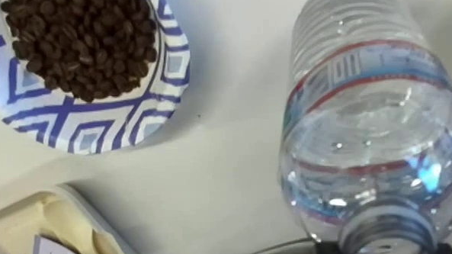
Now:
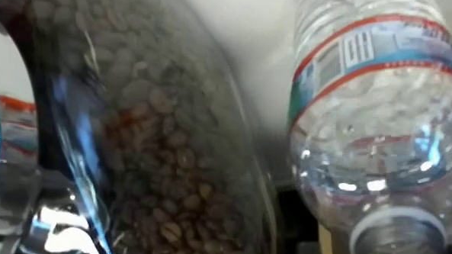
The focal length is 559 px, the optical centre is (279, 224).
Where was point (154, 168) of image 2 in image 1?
out of view
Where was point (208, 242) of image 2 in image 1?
out of view
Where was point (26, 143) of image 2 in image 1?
out of view
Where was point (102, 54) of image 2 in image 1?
out of view
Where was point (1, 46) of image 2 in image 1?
out of view
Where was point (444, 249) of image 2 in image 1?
on the gripper
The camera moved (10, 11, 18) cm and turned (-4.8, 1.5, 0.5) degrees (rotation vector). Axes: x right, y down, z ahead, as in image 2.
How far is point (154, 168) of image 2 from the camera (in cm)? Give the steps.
Same point in image 1: out of view, so can't triangulate
Estimated depth ≈ 23.8 cm
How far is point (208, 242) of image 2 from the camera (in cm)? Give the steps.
Same point in image 1: out of view, so can't triangulate
Estimated depth ≈ 26.2 cm
